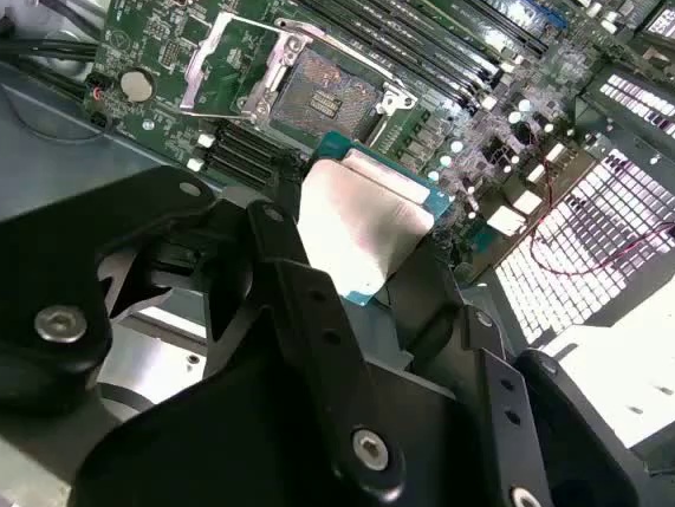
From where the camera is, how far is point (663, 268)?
22.6cm

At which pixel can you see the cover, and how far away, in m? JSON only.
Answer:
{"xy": [200, 60], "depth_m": 0.245}

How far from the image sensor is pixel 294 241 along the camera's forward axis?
10.2 cm

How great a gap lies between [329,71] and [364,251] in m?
0.18

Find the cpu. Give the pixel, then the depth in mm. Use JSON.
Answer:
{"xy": [363, 222], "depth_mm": 146}

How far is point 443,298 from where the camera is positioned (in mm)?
129

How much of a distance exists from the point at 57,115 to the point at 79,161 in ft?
0.16

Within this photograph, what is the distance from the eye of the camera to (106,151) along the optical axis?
0.30 m

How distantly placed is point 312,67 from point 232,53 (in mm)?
52

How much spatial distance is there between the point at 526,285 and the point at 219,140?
22.9 cm

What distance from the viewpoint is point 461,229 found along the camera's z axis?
37.1cm

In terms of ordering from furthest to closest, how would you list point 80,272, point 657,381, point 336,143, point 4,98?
point 657,381 > point 4,98 > point 336,143 > point 80,272

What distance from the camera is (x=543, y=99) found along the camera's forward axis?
31.3 cm

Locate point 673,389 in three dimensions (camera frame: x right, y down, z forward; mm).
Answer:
(362, 147, 516)

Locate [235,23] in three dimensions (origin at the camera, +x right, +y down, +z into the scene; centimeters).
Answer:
(-6.2, -14.1, 28.3)

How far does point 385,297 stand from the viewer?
1.145ft

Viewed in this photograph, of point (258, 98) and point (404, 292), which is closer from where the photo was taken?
point (404, 292)

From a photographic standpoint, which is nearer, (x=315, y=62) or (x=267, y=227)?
(x=267, y=227)

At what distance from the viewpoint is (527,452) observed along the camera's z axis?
7.8 cm
